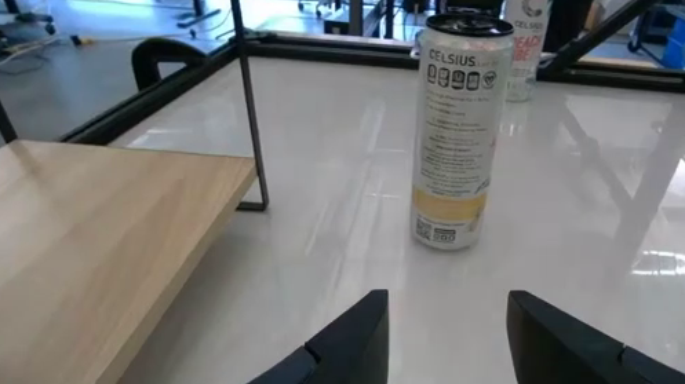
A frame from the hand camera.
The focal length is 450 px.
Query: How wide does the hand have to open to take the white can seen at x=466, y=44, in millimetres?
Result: 51 mm
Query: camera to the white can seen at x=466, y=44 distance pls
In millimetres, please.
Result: 251 mm
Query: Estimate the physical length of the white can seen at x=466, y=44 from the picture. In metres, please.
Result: 0.160 m
